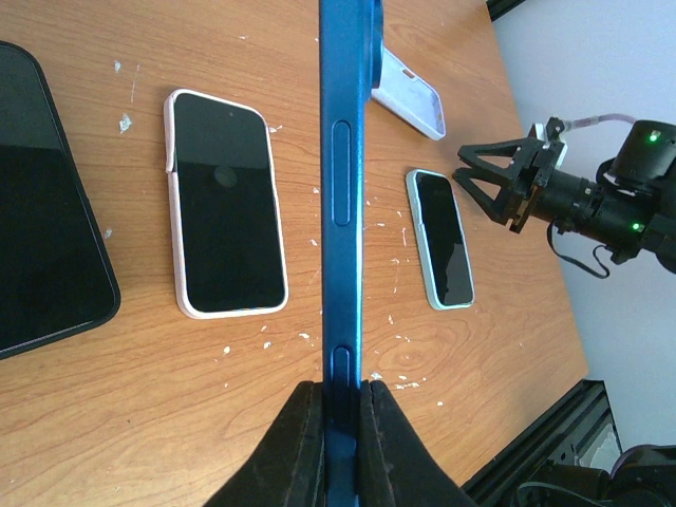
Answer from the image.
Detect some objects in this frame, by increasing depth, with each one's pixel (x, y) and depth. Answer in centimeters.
- black smartphone: [57, 281], 19.6 cm
- black smartphone: [228, 248], 26.5 cm
- white phone case: [419, 230], 42.5 cm
- black smartphone: [445, 262], 43.6 cm
- white phone case: [400, 90], 46.7 cm

